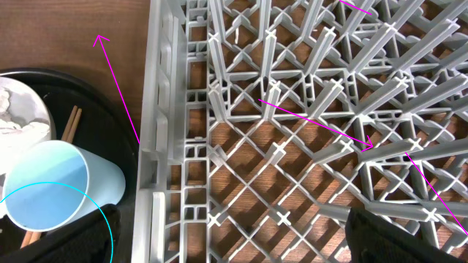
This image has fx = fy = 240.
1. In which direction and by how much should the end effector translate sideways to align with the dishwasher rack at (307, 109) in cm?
Right: 8.6 centimeters.
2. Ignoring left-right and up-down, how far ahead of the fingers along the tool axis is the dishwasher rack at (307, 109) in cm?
18.7 centimeters.
